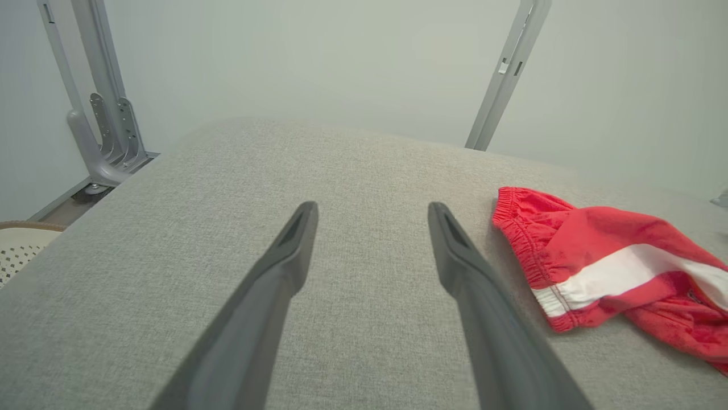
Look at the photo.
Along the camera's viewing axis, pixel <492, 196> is 35.4 centimeters out.
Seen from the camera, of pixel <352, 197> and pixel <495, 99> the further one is pixel <495, 99>.
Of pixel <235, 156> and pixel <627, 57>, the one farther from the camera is pixel <627, 57>.
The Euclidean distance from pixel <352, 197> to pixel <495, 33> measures 61.0 centimeters.
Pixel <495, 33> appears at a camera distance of 64.9 centimeters.
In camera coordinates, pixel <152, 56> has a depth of 67.0 centimeters.
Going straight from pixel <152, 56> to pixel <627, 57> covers 121.0 centimeters.
